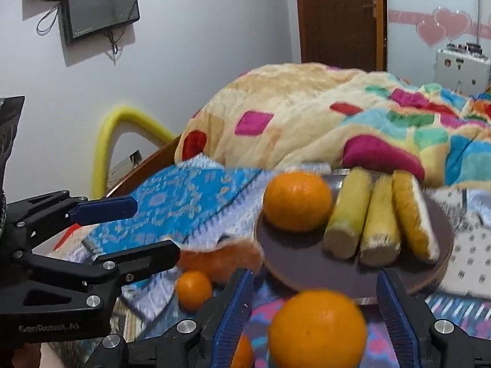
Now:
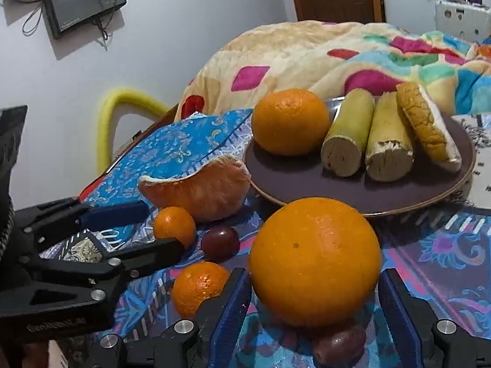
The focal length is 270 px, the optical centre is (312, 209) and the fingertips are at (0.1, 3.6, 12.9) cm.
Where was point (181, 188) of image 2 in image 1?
[202, 257]
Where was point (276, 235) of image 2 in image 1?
[285, 312]
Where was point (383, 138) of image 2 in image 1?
[376, 232]
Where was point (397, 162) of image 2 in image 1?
[386, 253]
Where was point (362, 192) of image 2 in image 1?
[355, 275]
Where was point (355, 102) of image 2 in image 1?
[355, 187]
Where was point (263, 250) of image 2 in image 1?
[274, 322]
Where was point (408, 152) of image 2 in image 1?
[396, 247]
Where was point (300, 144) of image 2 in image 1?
[305, 225]
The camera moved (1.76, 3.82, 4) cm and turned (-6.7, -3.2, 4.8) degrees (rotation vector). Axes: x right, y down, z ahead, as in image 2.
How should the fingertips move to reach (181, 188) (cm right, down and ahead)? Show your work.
Match in image 1: (202, 257)
Lens distortion: too large to triangulate
Depth by eye ≈ 18.1 cm
Right of the camera ≈ -9.6 cm
Down from the camera ≈ -1.5 cm
Offset = (right, down, depth) - fingertips = (-9.6, -1.5, 18.1) - (0.1, 3.6, 12.9) = (-9.7, -5.1, 5.2) cm
Between the fingers? no
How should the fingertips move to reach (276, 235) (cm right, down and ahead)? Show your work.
Match in image 1: (285, 312)
Lens distortion: too large to triangulate
Depth by eye ≈ 11.6 cm
Right of the camera = (x - centre x) × depth / focal length = (276 - 312) × 11.6 / 270 = -1.5 cm
Down from the camera = (y - centre y) × depth / focal length = (235 - 209) × 11.6 / 270 = 1.1 cm
Offset = (right, down, depth) - fingertips = (-1.5, 1.1, 11.6) - (0.1, 3.6, 12.9) = (-1.6, -2.5, -1.3) cm
Between the fingers? no
